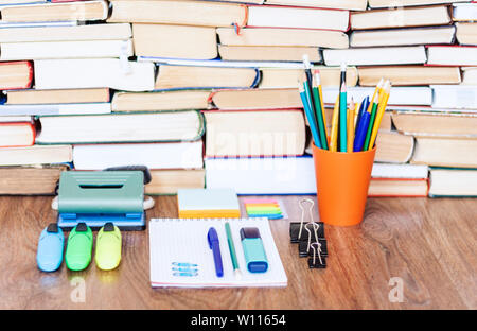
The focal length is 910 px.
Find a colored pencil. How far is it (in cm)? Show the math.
Location: (342, 110)
Endpoints: (342, 151), (343, 64)
Apparent size = √((343 - 342)² + (151 - 64)²) = 87 px
Real size ≈ 10.8 cm
Depth = focal length × real size / apparent size = 910 × 10.8 / 87 = 113.0 cm
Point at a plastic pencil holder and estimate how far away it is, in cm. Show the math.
Location: (342, 185)
Endpoints: (340, 225), (343, 153)
Apparent size = √((343 - 340)² + (225 - 153)²) = 72 px
Real size ≈ 9.2 cm
Depth = focal length × real size / apparent size = 910 × 9.2 / 72 = 116.3 cm
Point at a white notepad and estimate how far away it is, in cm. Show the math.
Location: (201, 256)
Endpoints: (149, 247), (281, 261)
Apparent size = √((281 - 149)² + (261 - 247)²) = 133 px
Real size ≈ 15.9 cm
Depth = focal length × real size / apparent size = 910 × 15.9 / 133 = 108.8 cm
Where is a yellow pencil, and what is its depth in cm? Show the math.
Location: (380, 112)
Endpoints: (369, 150), (388, 81)
Apparent size = √((388 - 369)² + (150 - 81)²) = 72 px
Real size ≈ 8.9 cm
Depth = focal length × real size / apparent size = 910 × 8.9 / 72 = 112.5 cm
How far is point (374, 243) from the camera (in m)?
1.13
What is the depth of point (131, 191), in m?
1.15
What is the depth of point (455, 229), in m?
1.18
